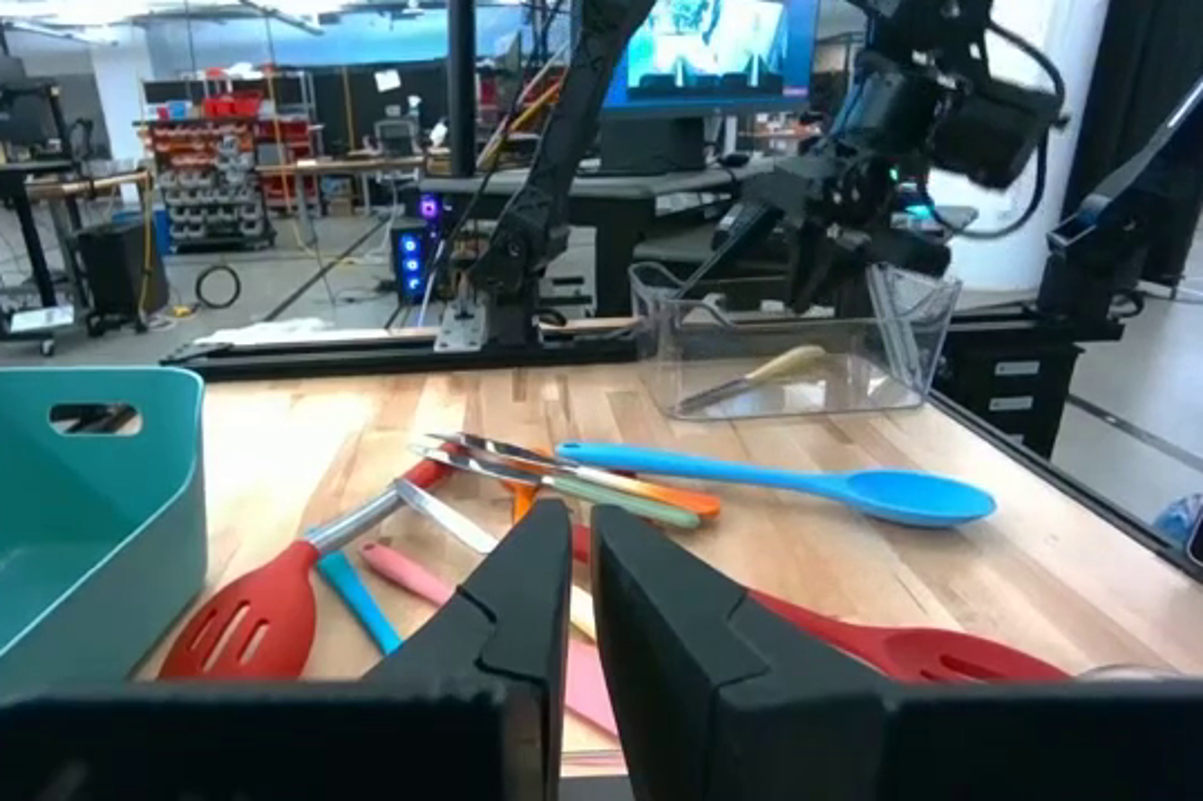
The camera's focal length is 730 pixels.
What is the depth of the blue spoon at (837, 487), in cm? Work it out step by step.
True size ~ 29.1 cm
Opposite edges: (557, 447), (991, 509)
Size in the image = sqrt((991 - 557)**2 + (509 - 447)**2) = 438 px
Depth = focal length * true size / size in the image = 730 * 29.1 / 438 = 48.5 cm
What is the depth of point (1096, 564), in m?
0.425
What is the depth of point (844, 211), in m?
0.579
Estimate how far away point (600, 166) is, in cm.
125.6
